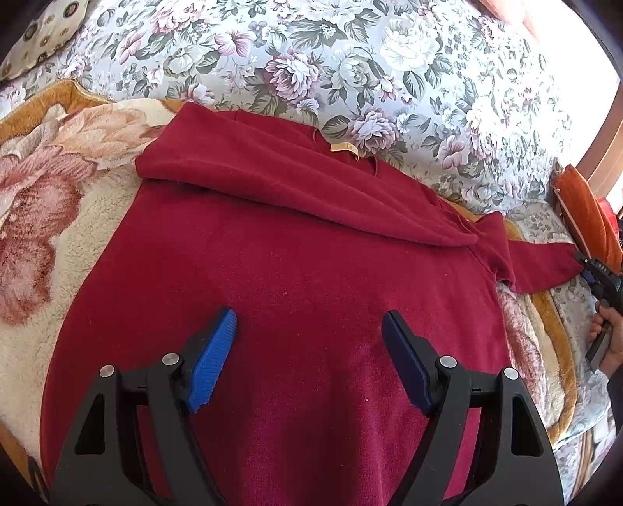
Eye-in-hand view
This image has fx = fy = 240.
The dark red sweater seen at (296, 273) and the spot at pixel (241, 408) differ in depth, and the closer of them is the spot at pixel (241, 408).
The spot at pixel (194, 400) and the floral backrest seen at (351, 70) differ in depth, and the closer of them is the spot at pixel (194, 400).
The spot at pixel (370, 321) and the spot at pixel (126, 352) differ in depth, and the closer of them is the spot at pixel (126, 352).
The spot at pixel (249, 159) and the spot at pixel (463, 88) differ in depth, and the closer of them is the spot at pixel (249, 159).
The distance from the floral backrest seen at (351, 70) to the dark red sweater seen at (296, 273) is 32.5 cm.
